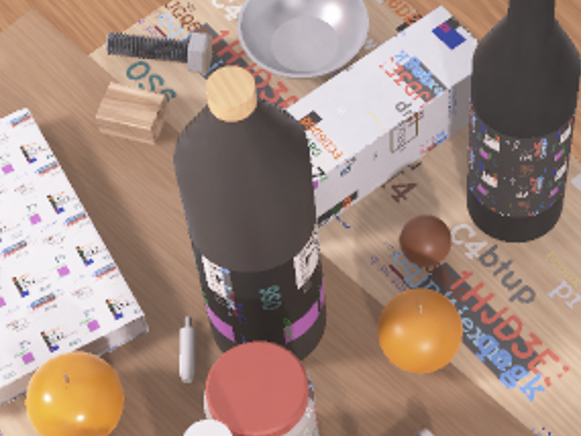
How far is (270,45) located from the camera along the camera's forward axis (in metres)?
1.462

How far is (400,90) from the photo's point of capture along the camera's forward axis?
4.430 feet

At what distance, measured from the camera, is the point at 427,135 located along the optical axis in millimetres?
1381

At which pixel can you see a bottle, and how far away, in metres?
(522,109), 1.198 metres

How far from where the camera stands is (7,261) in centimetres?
134.6

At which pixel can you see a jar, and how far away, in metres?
(268, 416), 1.151 metres

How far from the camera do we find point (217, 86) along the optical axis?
3.514ft

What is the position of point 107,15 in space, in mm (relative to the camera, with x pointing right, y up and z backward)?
(-239, 265, -2316)

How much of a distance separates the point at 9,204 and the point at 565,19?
42.98 inches

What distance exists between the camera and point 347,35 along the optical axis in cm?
145.6

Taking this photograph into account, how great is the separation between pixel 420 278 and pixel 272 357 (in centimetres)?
21.4

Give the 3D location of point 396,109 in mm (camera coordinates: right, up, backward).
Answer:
(81, 83, -1342)

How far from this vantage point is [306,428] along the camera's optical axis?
1.175 meters

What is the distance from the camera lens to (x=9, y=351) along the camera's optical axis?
4.292 feet
